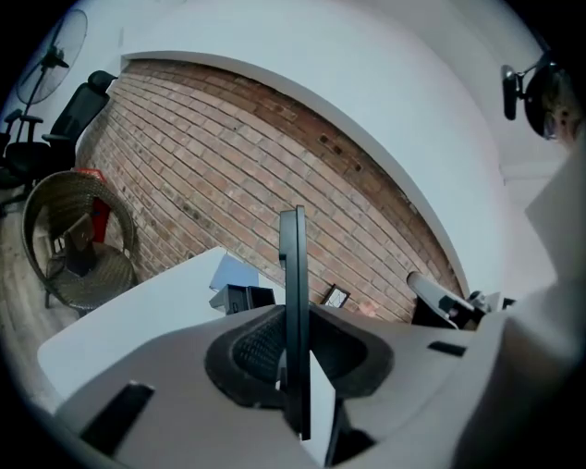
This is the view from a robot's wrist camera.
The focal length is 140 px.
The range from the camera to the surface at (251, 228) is 55.1 cm.
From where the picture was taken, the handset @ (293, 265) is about 10.8 cm away.
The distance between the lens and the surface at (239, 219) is 54.3 cm.
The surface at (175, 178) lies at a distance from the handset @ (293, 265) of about 72.2 cm.
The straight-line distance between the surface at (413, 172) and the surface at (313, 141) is 42.5 cm.
